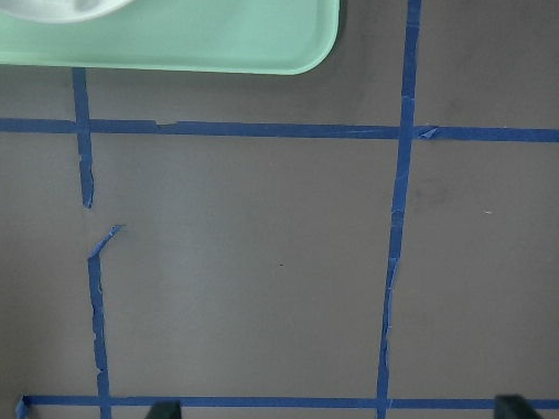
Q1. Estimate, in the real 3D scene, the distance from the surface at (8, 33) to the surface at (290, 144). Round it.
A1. 22 centimeters

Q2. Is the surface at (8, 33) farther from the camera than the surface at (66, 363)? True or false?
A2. false

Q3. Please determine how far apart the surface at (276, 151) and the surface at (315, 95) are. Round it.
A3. 5 centimeters

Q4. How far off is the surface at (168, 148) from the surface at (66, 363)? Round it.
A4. 21 centimeters

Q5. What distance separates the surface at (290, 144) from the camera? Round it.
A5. 39 centimeters

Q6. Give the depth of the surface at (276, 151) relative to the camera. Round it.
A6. 39 centimeters

